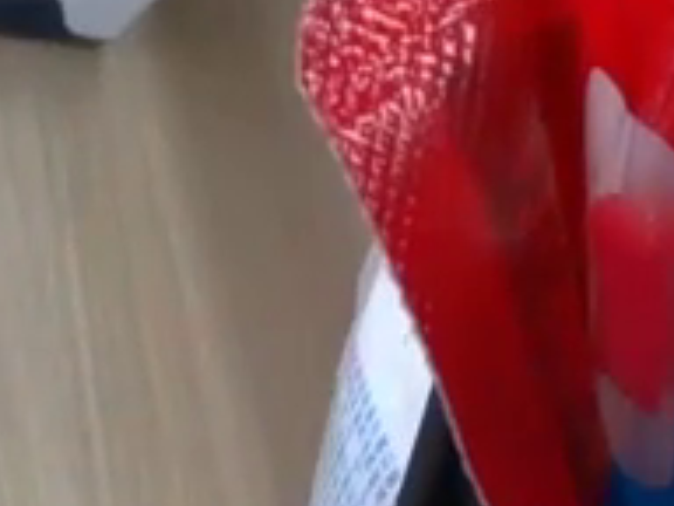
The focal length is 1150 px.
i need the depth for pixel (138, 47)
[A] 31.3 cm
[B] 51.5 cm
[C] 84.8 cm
B
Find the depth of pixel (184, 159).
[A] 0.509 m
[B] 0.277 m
A
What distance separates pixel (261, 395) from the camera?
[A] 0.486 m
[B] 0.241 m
A
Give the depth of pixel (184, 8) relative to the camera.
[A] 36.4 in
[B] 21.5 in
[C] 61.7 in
B
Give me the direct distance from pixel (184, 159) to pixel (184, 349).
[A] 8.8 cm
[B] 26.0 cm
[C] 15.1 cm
A
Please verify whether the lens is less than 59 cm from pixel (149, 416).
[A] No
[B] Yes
B
